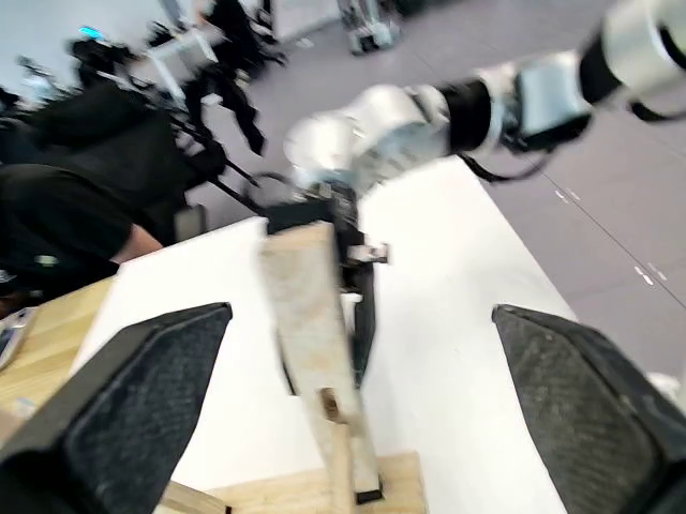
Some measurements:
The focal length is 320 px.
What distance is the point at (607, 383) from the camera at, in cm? 5.6 centimeters
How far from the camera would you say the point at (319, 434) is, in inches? 8.5 inches
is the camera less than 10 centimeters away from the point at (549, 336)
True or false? true
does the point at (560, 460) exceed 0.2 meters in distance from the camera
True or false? false
